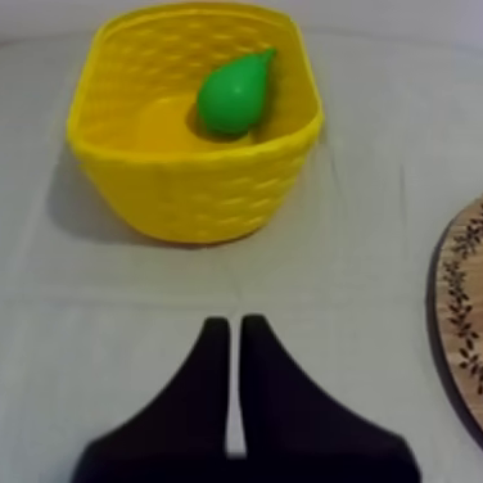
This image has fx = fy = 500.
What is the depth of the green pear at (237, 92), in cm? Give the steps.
Real span ≈ 6.7 cm
Edges: (201, 86), (268, 97)
Apparent span = √((268 − 201)² + (97 − 86)²) = 68 px
Distance from the camera = focal length × real span / apparent span = 500 × 6.7 / 68 = 49.3 cm
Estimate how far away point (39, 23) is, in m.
0.638
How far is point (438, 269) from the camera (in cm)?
39.1
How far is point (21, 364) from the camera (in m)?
0.361
